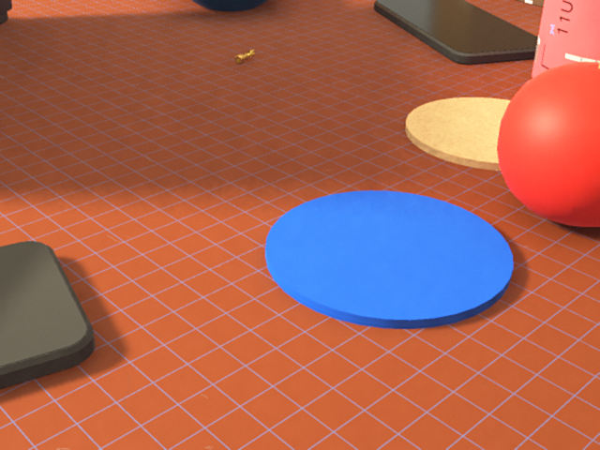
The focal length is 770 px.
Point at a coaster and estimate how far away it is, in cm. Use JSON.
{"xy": [389, 260], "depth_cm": 29.7}
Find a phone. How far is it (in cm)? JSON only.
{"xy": [460, 30], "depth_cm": 56.7}
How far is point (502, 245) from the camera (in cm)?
30.8
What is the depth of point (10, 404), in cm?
23.1
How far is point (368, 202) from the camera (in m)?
0.338
